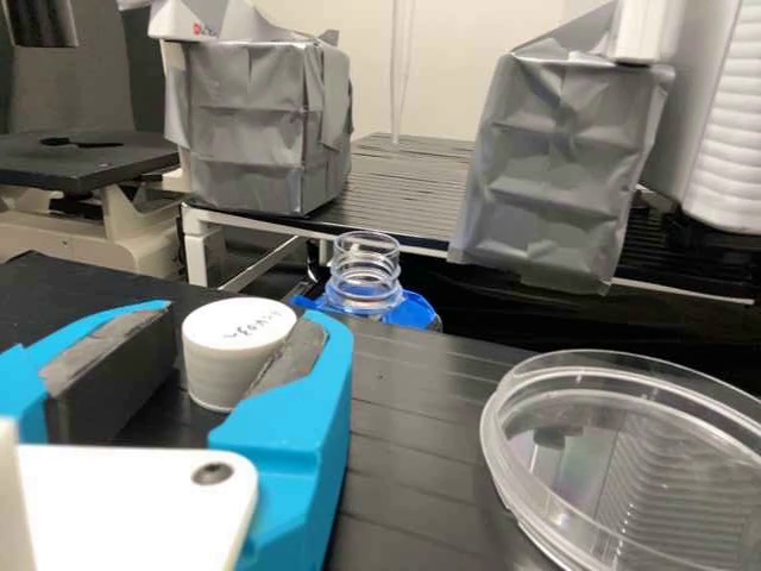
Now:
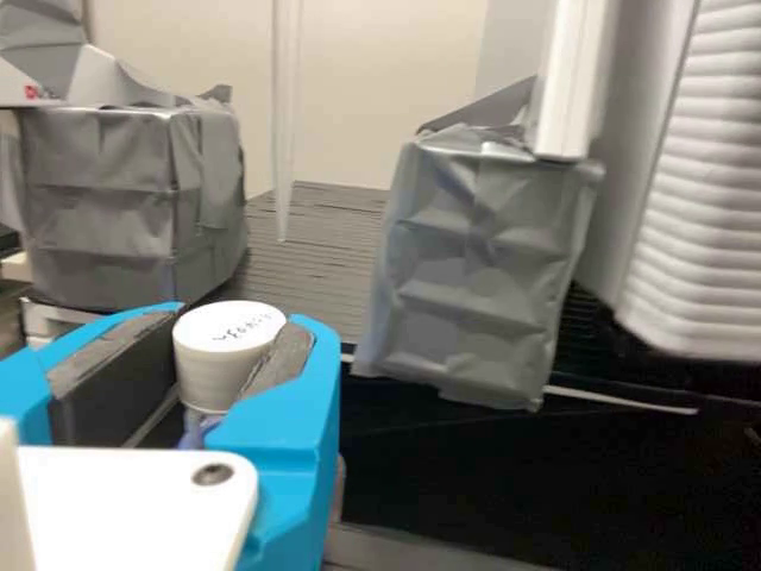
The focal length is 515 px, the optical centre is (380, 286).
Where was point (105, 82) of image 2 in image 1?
[246, 24]
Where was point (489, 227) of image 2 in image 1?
[571, 127]
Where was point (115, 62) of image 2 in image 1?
[253, 7]
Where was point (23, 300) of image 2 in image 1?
[183, 205]
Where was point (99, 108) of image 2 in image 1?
[248, 42]
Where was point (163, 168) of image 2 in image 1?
[298, 90]
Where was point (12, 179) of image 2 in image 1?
[179, 103]
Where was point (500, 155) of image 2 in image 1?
[583, 62]
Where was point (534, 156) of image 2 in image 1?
[613, 61]
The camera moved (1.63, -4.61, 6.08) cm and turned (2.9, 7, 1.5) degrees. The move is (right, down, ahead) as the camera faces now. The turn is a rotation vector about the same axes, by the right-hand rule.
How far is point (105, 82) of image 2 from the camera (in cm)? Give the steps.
In image 1: (246, 24)
Lens distortion: small
Without the rotation = (246, 24) rotated by (-2.9, -7, -1.5) degrees = (174, 51)
Shift in x = 174 - 105 = 69 px
Pixels from centre = 174 - 380 = -206 px
Depth = (focal length * move right - pixels from centre * move ahead) / shift = (515 * 1.63 - (-206) * 6.08) / 69 = (839.45 - (-1252.48)) / 69 = 2091.93 / 69 = 30.3 cm
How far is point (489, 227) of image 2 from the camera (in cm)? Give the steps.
In image 1: (571, 127)
Lens distortion: small
Without the rotation = (571, 127) rotated by (-2.9, -7, -1.5) degrees = (496, 156)
Shift in y = 156 - 227 = -71 px
Pixels from centre = 156 - 286 = -130 px
Depth = (focal length * move down - pixels from centre * move ahead) / shift = (515 * (-4.61) - (-130) * 6.08) / (-71) = (-2374.15 - (-790.4)) / (-71) = -1583.75 / (-71) = 22.3 cm
